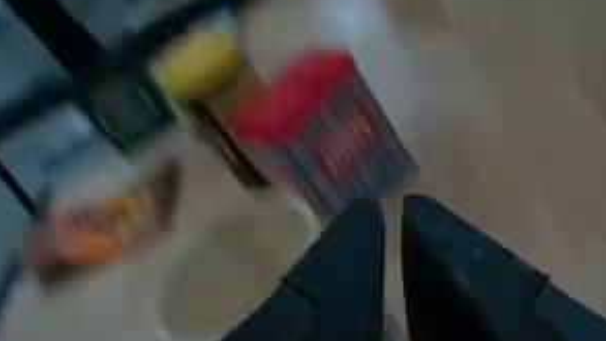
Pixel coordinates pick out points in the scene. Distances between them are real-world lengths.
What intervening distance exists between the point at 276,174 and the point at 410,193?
0.078m

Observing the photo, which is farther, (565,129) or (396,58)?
(396,58)

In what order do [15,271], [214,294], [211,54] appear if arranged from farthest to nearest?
[15,271], [214,294], [211,54]

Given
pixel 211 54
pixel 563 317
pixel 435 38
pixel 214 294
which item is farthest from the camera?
pixel 435 38

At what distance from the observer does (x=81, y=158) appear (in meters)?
0.620

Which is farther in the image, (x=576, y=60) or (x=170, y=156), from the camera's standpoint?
(x=170, y=156)

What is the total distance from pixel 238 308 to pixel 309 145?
101 millimetres

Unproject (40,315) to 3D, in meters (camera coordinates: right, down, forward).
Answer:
(-0.178, 0.097, 0.471)

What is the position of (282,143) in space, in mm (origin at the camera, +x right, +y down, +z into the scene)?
(-10, -13, 325)

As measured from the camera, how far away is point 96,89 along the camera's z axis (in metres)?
0.561

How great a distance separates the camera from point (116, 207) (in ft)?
1.678

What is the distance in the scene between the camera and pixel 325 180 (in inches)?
13.64

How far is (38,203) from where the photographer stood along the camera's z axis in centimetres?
61.4

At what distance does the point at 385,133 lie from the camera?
36.5 centimetres

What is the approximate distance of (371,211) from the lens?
0.100 meters

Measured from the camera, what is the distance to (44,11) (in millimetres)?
769

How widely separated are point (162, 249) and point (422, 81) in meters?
0.204

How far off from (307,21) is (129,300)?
300 mm

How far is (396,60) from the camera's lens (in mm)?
475

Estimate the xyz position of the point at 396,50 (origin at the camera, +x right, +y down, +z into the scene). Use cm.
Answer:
(6.8, -8.8, 48.5)

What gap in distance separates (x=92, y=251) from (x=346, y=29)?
263 mm

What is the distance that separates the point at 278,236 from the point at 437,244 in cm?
31.4

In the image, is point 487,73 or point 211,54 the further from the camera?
point 487,73
